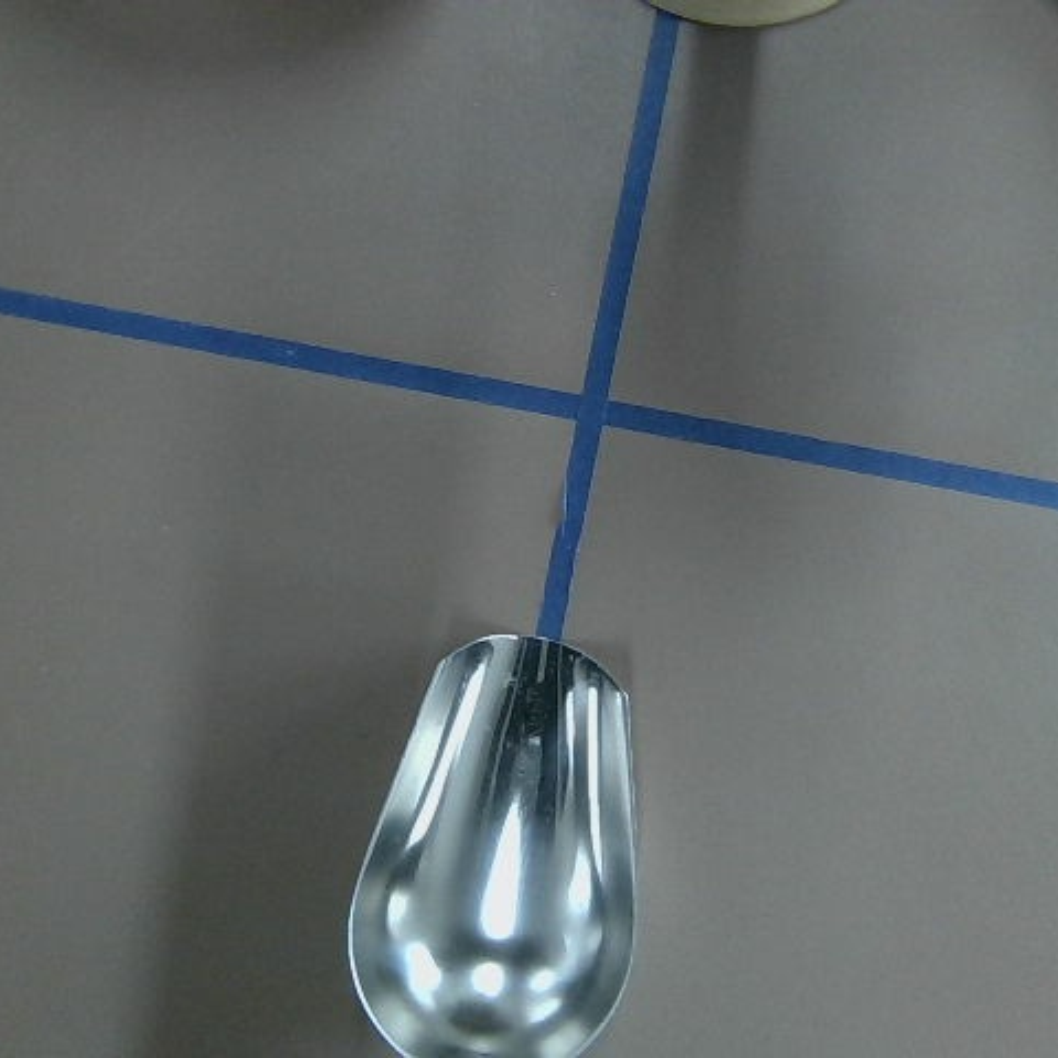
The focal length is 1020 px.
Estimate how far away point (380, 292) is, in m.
0.394
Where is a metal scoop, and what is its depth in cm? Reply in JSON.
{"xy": [497, 882], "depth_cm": 35.6}
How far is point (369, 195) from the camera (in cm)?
39.5
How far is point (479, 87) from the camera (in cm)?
39.7
